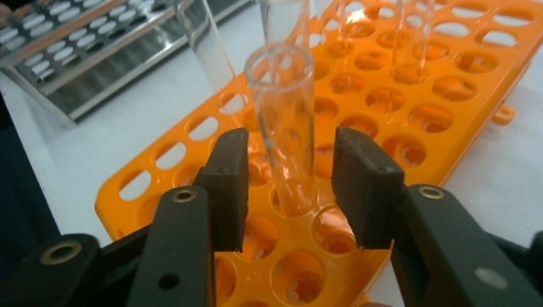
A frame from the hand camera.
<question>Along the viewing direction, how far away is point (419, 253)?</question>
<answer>It's 6.6 centimeters away.</answer>
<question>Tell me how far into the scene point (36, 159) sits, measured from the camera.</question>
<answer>Around 24.0 centimeters.</answer>
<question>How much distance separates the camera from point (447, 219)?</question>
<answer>The camera is 6.2 centimeters from point (447, 219).</answer>
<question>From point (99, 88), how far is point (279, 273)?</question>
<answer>24.8 centimeters</answer>
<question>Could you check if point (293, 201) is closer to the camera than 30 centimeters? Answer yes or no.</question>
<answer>yes</answer>
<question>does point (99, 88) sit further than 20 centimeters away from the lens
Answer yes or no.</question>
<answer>yes</answer>
